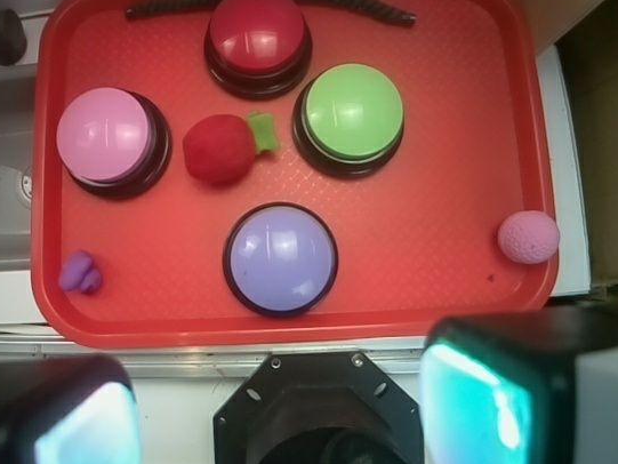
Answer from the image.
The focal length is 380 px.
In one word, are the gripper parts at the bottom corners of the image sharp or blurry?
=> Blurry
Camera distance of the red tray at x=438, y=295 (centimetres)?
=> 29.8 cm
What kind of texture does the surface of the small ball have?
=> The surface of the ball is dimpled.
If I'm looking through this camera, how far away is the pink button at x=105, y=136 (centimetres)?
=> 26.0 cm
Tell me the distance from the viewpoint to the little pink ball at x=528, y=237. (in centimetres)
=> 27.7 cm
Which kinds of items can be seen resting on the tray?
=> Round buttons, a ball and small toys
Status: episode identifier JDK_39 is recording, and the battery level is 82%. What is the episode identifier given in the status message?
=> The episode identifier is JDK_39.
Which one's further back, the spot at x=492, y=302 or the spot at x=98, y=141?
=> The spot at x=492, y=302
